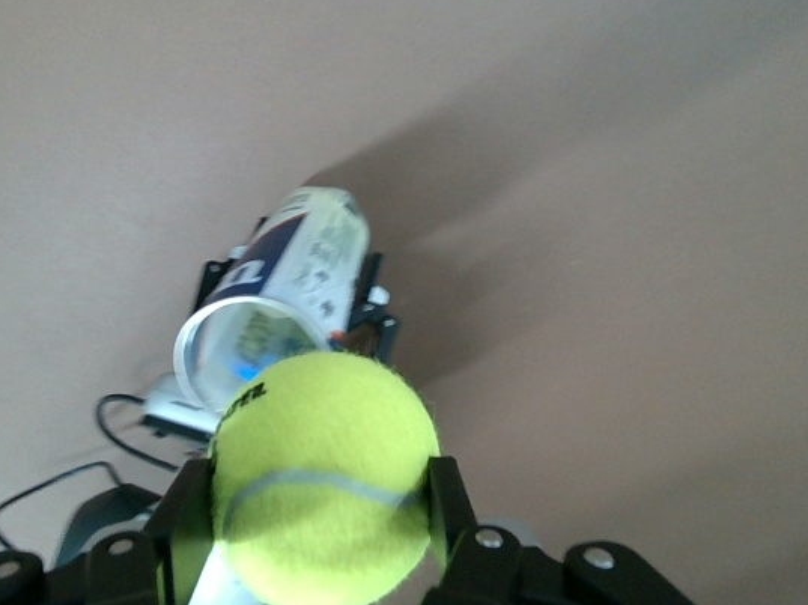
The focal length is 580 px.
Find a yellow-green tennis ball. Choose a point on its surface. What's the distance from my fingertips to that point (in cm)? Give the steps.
Where the fingertips would meet: at (320, 482), depth ≈ 16.4 cm
Yellow-green tennis ball: at (327, 441), depth ≈ 14.2 cm
Ahead = object depth − fingertip depth = 14.2 − 16.4 = -2.2 cm
Right of the fingertips ≈ 0.3 cm
Down from the fingertips ≈ -1.8 cm
Straight-line distance = √(ahead² + right² + down²) = √((-2.2)² + 0.3² + (-1.8)²) = 2.9 cm
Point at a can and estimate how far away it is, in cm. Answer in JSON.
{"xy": [283, 298], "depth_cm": 24.4}
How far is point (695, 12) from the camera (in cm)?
37.3
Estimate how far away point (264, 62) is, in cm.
41.6
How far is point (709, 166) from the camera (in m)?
0.410
